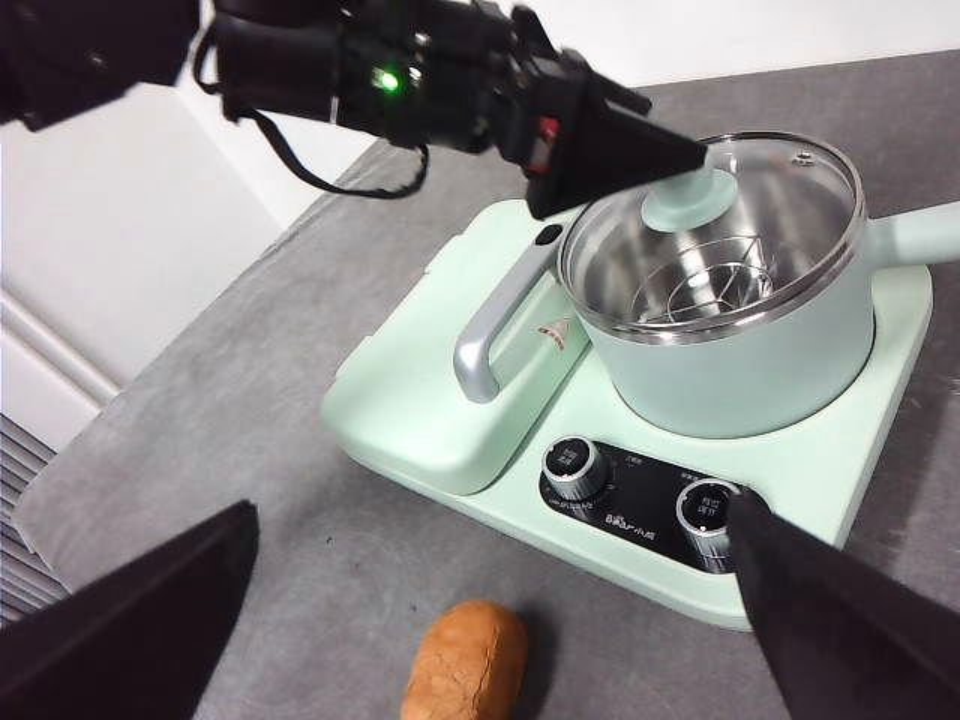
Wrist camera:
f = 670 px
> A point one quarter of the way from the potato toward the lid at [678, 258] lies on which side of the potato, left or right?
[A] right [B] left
[A]
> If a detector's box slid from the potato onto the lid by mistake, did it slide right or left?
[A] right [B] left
[A]
